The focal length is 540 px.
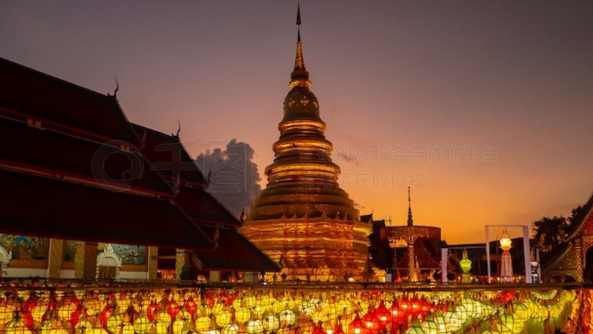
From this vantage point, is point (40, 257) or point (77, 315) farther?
point (40, 257)

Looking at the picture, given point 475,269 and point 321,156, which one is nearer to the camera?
point 321,156

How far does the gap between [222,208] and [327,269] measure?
12375 millimetres

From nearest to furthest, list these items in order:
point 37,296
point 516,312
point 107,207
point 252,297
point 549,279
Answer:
point 516,312 → point 37,296 → point 252,297 → point 107,207 → point 549,279

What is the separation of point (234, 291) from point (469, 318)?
24.1 ft

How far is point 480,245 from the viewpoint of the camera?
62438 mm

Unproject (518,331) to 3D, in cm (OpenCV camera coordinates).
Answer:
(442, 327, 1070)

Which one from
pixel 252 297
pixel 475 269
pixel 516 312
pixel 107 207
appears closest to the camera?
pixel 516 312

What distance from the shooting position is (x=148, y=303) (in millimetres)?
14794

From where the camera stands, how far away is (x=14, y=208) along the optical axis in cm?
1594

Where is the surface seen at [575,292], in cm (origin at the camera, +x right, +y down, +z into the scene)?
(989, 444, 1908)

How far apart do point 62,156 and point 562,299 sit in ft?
58.9

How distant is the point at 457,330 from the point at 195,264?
12784 mm

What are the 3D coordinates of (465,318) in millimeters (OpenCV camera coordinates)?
(3814, 3429, 12163)

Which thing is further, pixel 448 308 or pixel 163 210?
pixel 163 210

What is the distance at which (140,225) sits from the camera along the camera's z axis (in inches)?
773

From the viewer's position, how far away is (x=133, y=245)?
67.9ft

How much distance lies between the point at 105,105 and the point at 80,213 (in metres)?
7.66

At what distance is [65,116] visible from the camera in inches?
813

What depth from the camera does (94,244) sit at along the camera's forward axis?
62.6 ft

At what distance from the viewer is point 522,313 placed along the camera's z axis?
11.7 m

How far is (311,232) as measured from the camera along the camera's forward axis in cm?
3832

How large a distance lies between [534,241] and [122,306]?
137 ft
